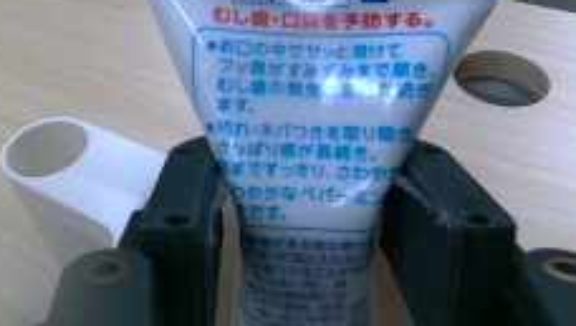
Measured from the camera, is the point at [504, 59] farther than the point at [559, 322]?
yes
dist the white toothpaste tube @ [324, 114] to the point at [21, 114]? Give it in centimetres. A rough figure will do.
25 centimeters
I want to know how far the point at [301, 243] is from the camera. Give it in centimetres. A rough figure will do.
9 centimeters
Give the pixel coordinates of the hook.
The camera can't see the hook from here.
